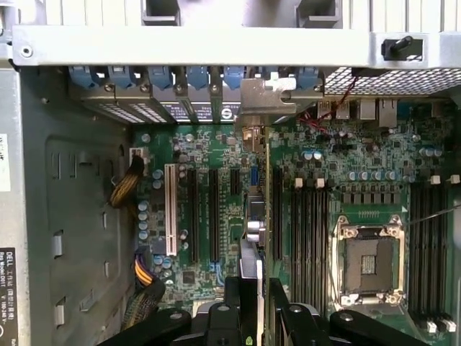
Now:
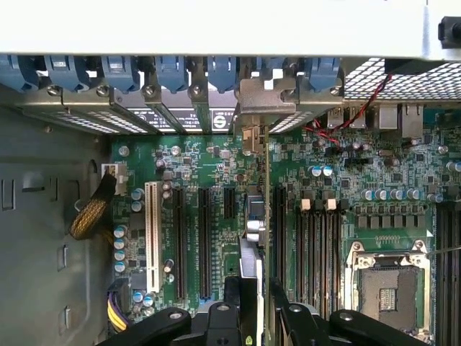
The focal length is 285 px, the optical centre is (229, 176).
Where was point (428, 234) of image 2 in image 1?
[403, 210]
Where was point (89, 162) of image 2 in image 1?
[119, 146]
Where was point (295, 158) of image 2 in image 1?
[290, 144]
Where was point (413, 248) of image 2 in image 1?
[390, 221]
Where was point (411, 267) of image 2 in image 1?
[388, 237]
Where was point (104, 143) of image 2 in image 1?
[129, 131]
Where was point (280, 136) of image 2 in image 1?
[278, 126]
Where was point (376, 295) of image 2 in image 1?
[358, 261]
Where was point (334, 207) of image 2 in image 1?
[323, 186]
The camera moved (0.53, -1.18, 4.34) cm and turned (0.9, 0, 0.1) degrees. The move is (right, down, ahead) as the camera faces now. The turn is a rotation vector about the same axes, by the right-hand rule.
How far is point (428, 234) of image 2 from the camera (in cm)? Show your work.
Same point in image 1: (403, 210)
Lens distortion: small
With the camera's turn undone = (403, 210) rotated by (-0.9, 0, -0.1) degrees = (403, 214)
Shift in x = 403 - 428 = -25 px
Pixels from centre = 403 - 229 = 174 px
Depth = (focal length × move right - pixels from centre × move ahead) / shift = (285 × 0.53 - 174 × 4.34) / (-25) = (151.05 - 755.16) / (-25) = -604.11 / (-25) = 24.2 cm
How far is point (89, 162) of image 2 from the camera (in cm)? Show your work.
Same point in image 1: (119, 146)
Lens distortion: small
With the camera's turn undone = (119, 146) rotated by (-0.9, 0, -0.1) degrees = (119, 151)
Shift in x = 119 - 89 = 30 px
Pixels from centre = 119 - 229 = -110 px
Depth = (focal length × move right - pixels from centre × move ahead) / shift = (285 × 0.53 - (-110) × 4.34) / 30 = (151.05 - (-477.4)) / 30 = 628.45 / 30 = 20.9 cm
